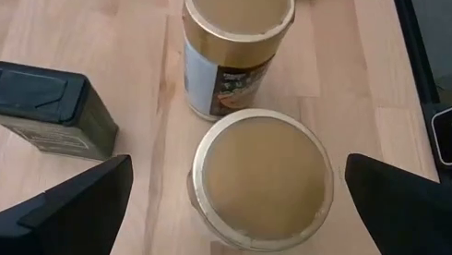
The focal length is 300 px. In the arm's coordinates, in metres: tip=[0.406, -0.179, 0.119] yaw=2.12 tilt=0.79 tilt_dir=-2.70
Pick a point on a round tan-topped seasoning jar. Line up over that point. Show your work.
Round tan-topped seasoning jar: at (259, 176)
Going straight down, the gripper lands at: (230, 179)
Error right in the image ≈ 0.012 m
Error up in the image ≈ 0.001 m
Image right, in the arm's axes = (cos(yaw), sin(yaw)) = (cos(2.12), sin(2.12)) = (-0.522, 0.853)
Image up, in the arm's axes = (-sin(yaw), cos(yaw)) = (-0.853, -0.522)
Move = error right × image right + error up × image up = 0.012 × (-0.522, 0.853) + 0.001 × (-0.853, -0.522) = (-0.007, 0.010) m
Goal = tip + move = (0.406, -0.179) + (-0.007, 0.010) = (0.399, -0.169) m
Length of the move = √((-0.007)² + 0.010²) = 0.012 m
Lined up before moving (within 0.02 m)? 0.012 < 0.02, so yes
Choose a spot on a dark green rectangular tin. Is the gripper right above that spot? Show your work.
Dark green rectangular tin: at (44, 109)
Going straight down, the gripper lands at: (230, 179)
Error right in the image ≈ -0.093 m
Error up in the image ≈ 0.042 m
Image right, in the arm's axes = (cos(yaw), sin(yaw)) = (cos(2.12), sin(2.12)) = (-0.522, 0.853)
Image up, in the arm's axes = (-sin(yaw), cos(yaw)) = (-0.853, -0.522)
Move = error right × image right + error up × image up = -0.093 × (-0.522, 0.853) + 0.042 × (-0.853, -0.522) = (0.013, -0.101) m
Goal = tip + move = (0.406, -0.179) + (0.013, -0.101) = (0.419, -0.280) m
Length of the move = √(0.013² + (-0.101)²) = 0.102 m
Lined up (within 0.02 m)? 0.102 ≥ 0.02, so no
